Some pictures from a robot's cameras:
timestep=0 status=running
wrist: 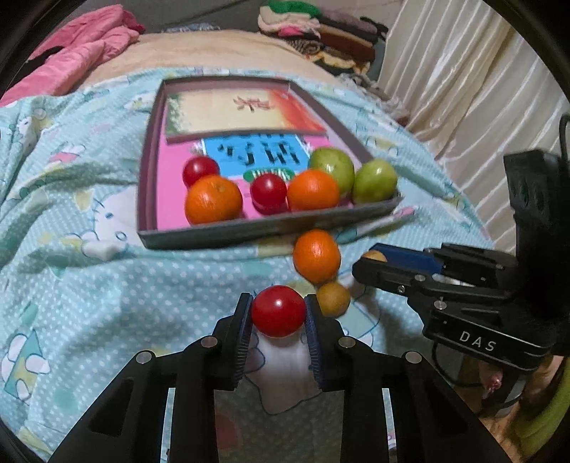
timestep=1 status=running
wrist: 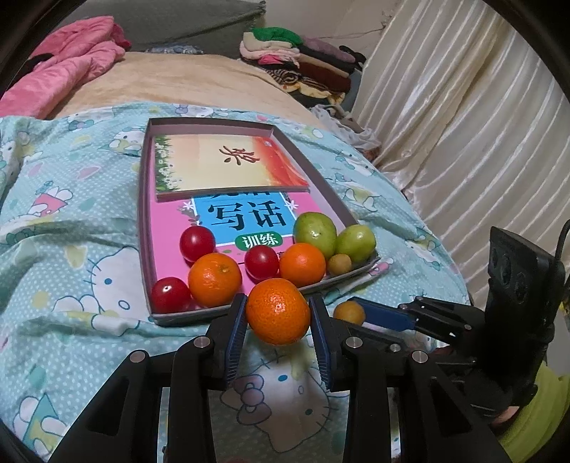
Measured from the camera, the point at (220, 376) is 64 millimetres away.
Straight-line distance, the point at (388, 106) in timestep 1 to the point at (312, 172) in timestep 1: 1609 millimetres.
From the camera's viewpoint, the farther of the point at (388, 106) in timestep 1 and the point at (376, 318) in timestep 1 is the point at (388, 106) in timestep 1.
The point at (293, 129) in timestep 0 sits 245 millimetres from the camera.
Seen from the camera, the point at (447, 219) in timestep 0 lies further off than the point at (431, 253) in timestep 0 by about 132 millimetres.
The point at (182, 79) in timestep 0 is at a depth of 248 millimetres.
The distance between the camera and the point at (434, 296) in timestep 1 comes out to 286 millimetres.
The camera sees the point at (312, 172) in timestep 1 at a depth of 306 millimetres.
